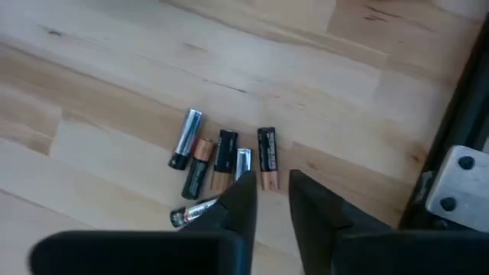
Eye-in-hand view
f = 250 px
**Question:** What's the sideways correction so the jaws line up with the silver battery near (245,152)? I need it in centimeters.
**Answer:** 1.2 centimetres to the left

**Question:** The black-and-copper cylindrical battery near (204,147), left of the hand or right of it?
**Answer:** left

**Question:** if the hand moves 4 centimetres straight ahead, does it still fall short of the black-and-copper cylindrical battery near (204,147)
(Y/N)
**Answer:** Y

